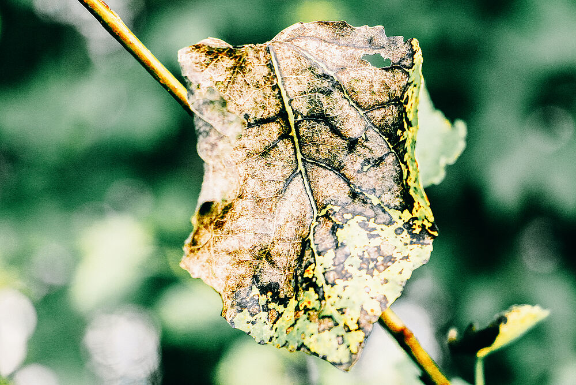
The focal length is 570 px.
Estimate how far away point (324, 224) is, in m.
0.105
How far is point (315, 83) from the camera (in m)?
0.107
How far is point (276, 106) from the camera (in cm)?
10.6
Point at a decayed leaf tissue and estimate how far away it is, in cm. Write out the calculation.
Pixel: (308, 183)
Edge pixels: (302, 24), (311, 353)
Apparent size = √((311 − 302)² + (353 − 24)²) = 329 px
Physical size ≈ 6.0 cm
Depth = focal length × physical size / apparent size = 570 × 6.0 / 329 = 10.4 cm
